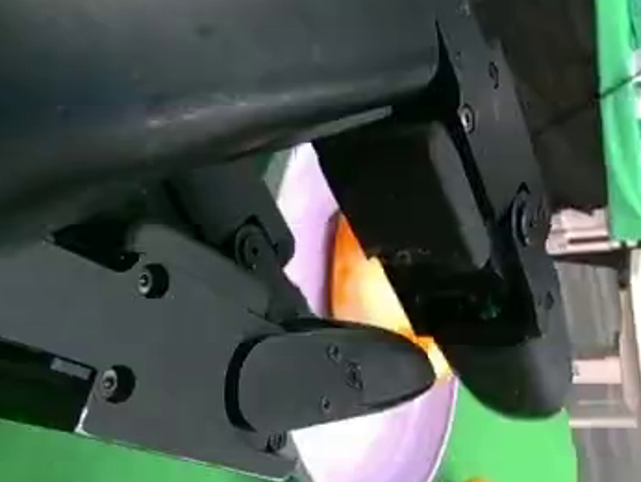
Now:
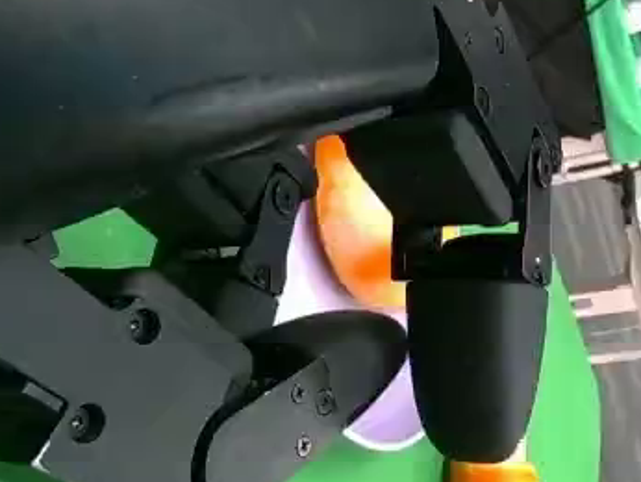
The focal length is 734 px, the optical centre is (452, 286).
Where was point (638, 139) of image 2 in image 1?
[638, 219]
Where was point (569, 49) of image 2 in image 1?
[580, 127]
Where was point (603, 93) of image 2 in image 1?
[608, 170]
